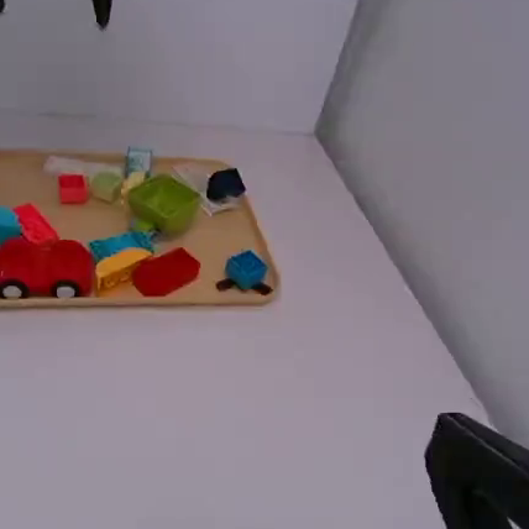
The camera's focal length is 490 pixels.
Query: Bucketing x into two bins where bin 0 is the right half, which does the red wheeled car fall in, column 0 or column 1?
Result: Column 1
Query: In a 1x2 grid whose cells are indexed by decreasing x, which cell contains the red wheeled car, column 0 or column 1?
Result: Column 1
